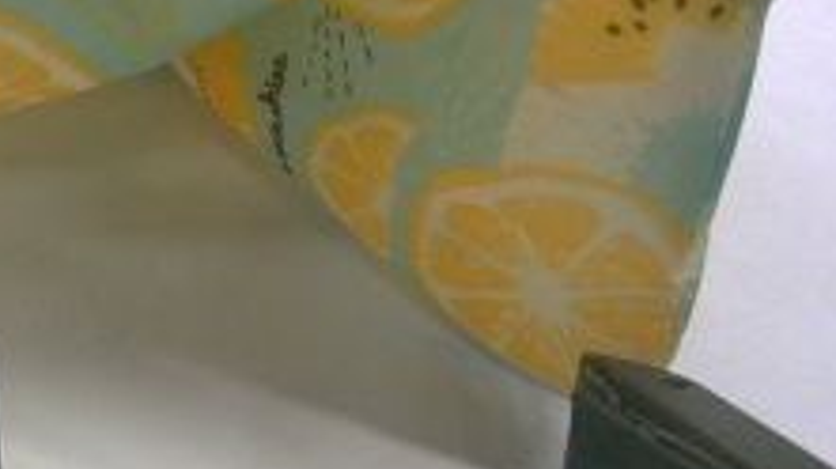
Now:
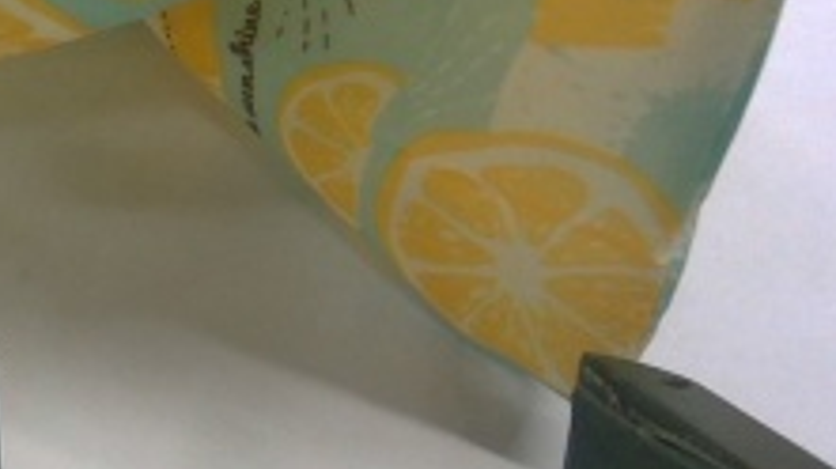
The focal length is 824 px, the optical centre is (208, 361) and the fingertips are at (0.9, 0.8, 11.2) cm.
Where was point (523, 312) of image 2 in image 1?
[552, 332]
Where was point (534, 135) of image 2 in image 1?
[543, 167]
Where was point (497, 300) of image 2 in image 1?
[526, 322]
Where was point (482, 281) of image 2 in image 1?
[510, 305]
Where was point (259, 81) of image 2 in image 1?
[287, 127]
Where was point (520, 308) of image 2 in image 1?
[548, 328]
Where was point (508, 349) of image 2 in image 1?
[542, 368]
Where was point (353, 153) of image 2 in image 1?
[379, 190]
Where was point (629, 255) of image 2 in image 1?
[646, 276]
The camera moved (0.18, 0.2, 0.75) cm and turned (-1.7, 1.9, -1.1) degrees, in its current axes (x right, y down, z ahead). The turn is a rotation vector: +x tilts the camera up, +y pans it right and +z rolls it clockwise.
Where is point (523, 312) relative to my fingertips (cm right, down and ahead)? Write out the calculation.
Same point in image 1: (552, 332)
Lens distortion: small, but there's too little parallax to triangulate reliably
Estimated depth ≈ 12.8 cm
Right of the camera = (x - centre x) × depth / focal length = (523 - 208) × 12.8 / 824 = 4.9 cm
Down from the camera = (y - centre y) × depth / focal length = (312 - 361) × 12.8 / 824 = -0.8 cm
From the fingertips = (right, down, depth) - fingertips = (4.9, -0.8, 12.8) - (0.9, 0.8, 11.2) = (4.0, -1.6, 1.6) cm
Between the fingers? no
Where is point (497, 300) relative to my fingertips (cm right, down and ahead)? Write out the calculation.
Same point in image 1: (526, 322)
Lens distortion: small
Corrected for the turn = (526, 322) rotated by (1.7, -1.9, 1.1) degrees = (496, 304)
Disparity in y = 304 - 300 = 4 px, too small to triangulate
Estimated depth ≈ 13.3 cm
Right of the camera = (x - centre x) × depth / focal length = (497 - 208) × 13.3 / 824 = 4.7 cm
Down from the camera = (y - centre y) × depth / focal length = (300 - 361) × 13.3 / 824 = -1.0 cm
From the fingertips = (right, down, depth) - fingertips = (4.7, -1.0, 13.3) - (0.9, 0.8, 11.2) = (3.8, -1.8, 2.1) cm
Between the fingers? no
